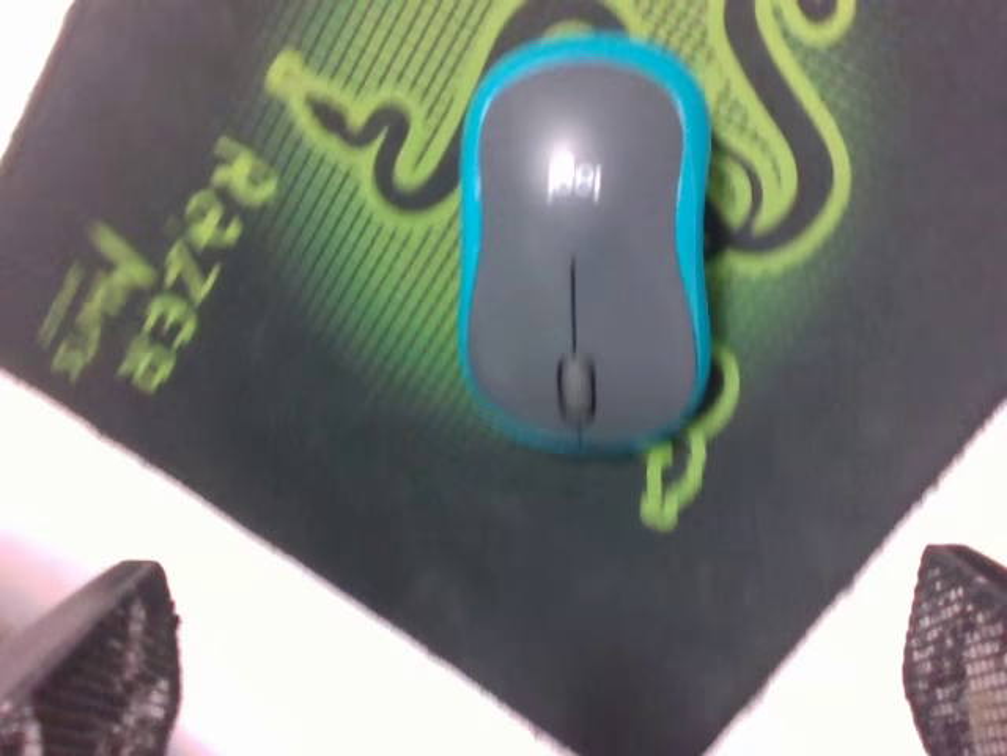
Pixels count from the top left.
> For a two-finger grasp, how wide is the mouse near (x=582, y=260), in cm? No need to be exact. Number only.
5
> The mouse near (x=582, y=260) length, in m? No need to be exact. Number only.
0.09
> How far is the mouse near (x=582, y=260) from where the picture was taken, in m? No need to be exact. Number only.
0.21
